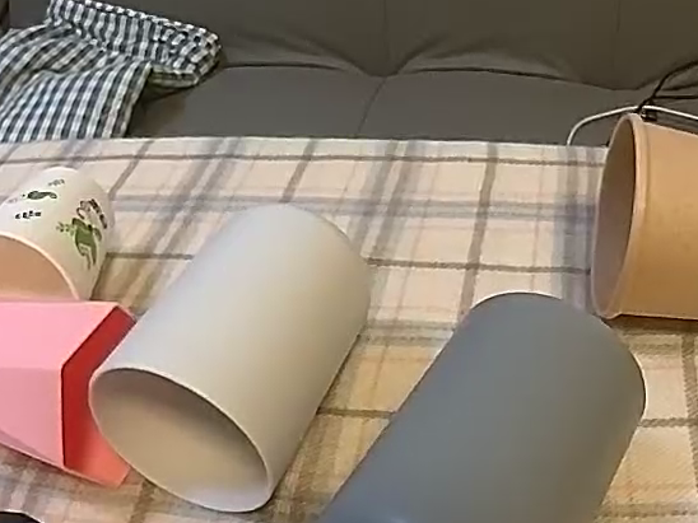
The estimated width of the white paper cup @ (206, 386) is 7 centimeters.
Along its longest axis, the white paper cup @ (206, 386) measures 12 centimeters.
